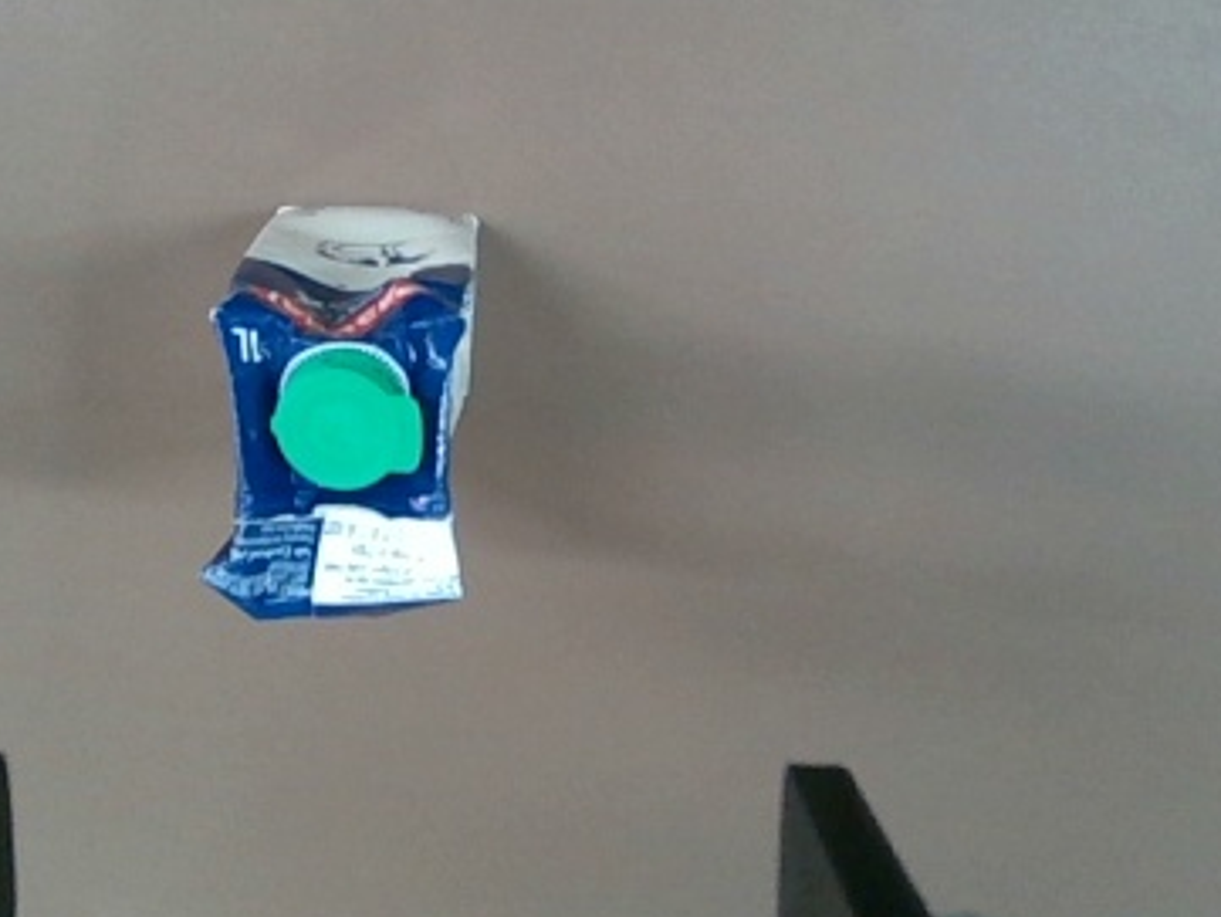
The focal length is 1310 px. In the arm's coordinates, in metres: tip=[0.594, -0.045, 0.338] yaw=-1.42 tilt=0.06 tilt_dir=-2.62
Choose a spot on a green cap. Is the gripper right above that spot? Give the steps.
Green cap: pixel (346, 424)
Going straight down, the gripper lands at: (430, 451)
Error right in the picture: about -0.020 m
Error up in the picture: about 0.009 m
Picture right, in the arm's axes = (cos(yaw), sin(yaw)) = (cos(-1.42), sin(-1.42)) = (0.150, -0.989)
Picture up, in the arm's axes = (-sin(yaw), cos(yaw)) = (0.989, 0.150)
Move = error right * picture right + error up * picture up = -0.020 * (0.150, -0.989) + 0.009 * (0.989, 0.150) = (0.006, 0.021) m
Goal = tip + move = (0.594, -0.045) + (0.006, 0.021) = (0.600, -0.024) m
Length of the move = sqrt(0.006^2 + 0.021^2) = 0.022 m
Lined up (within 0.02 m)? 0.022 >= 0.02, so no
